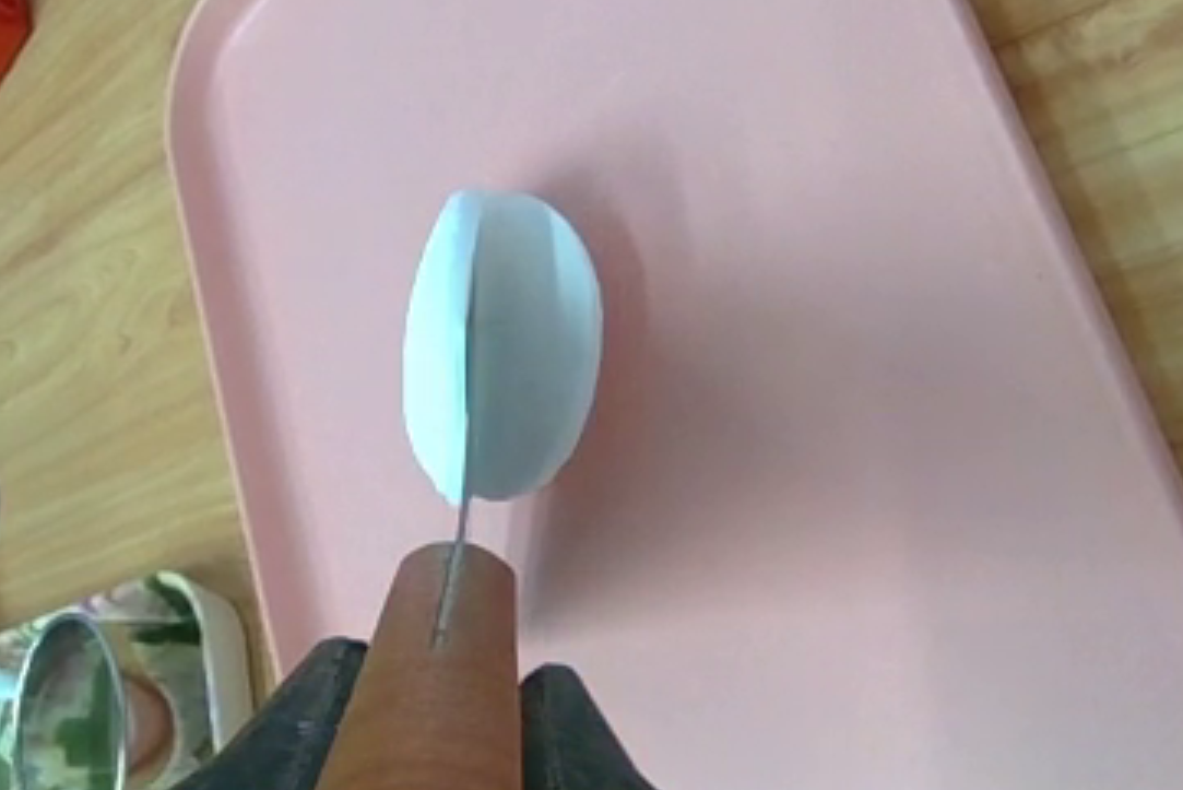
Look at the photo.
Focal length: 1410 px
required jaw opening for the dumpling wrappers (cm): 4
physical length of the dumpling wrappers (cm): 6
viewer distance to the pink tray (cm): 25
